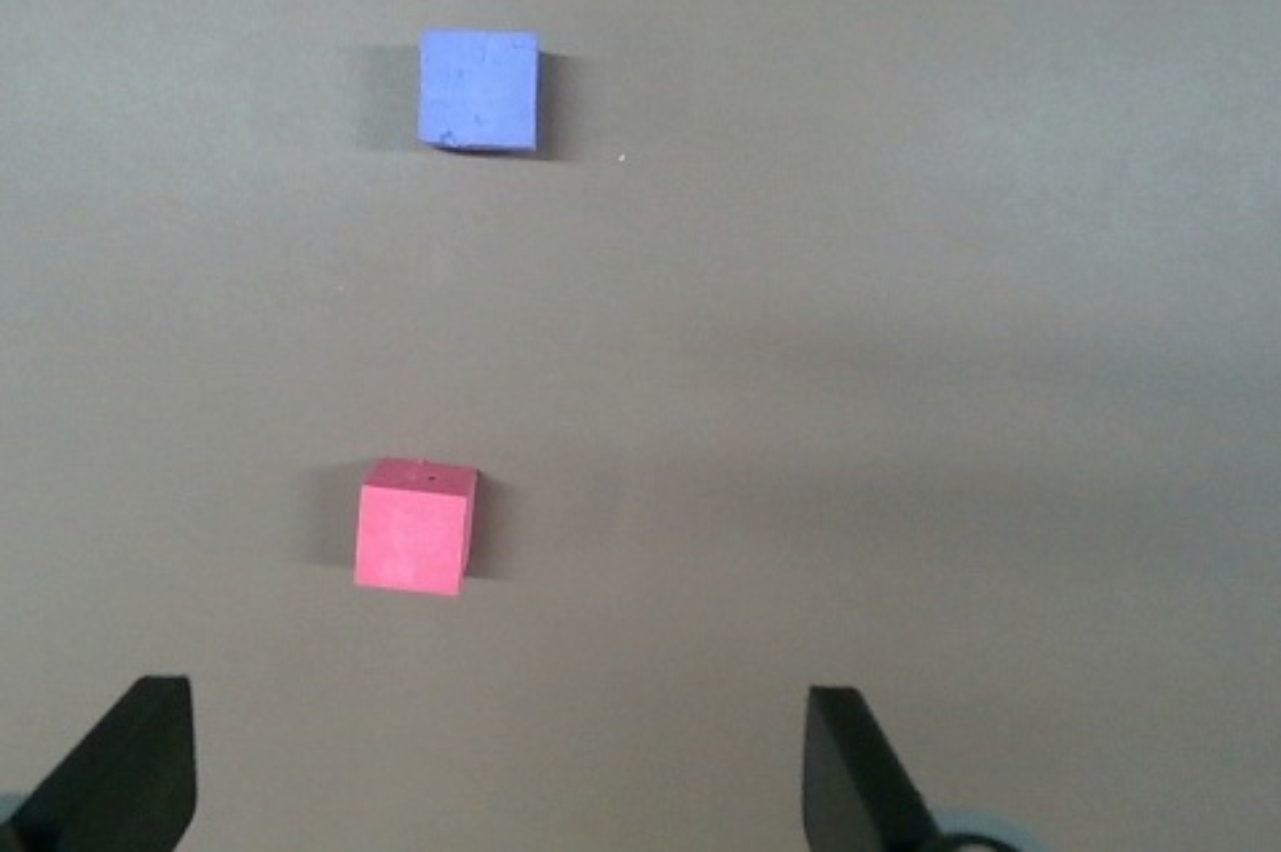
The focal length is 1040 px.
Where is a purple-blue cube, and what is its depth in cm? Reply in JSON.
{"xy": [478, 73], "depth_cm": 54.6}
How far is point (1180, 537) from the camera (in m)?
0.65
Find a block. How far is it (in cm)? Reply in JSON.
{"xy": [416, 502], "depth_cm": 58.3}
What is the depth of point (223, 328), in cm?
62.2
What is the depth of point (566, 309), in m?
0.62
